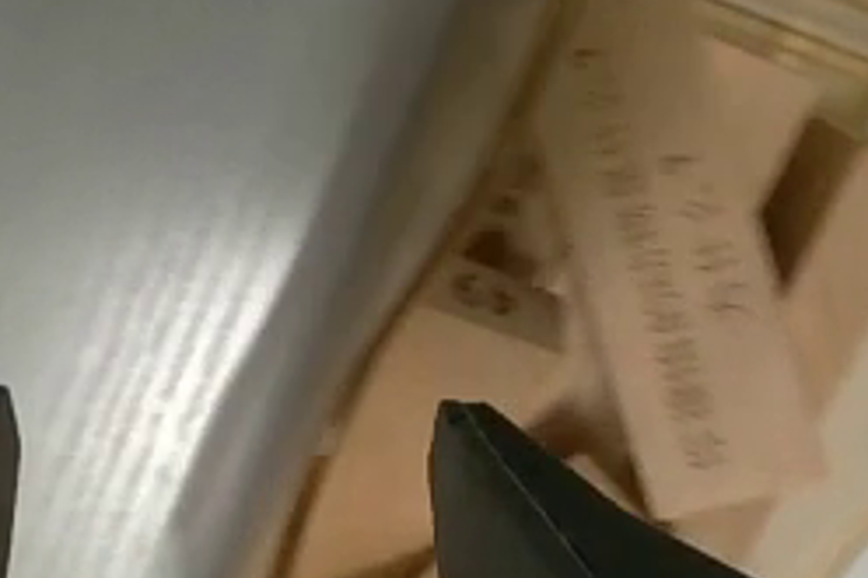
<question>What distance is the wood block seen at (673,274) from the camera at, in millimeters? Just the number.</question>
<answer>190</answer>
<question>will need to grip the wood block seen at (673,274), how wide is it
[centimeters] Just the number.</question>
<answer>2.6</answer>
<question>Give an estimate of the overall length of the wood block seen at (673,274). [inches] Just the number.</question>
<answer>2.9</answer>
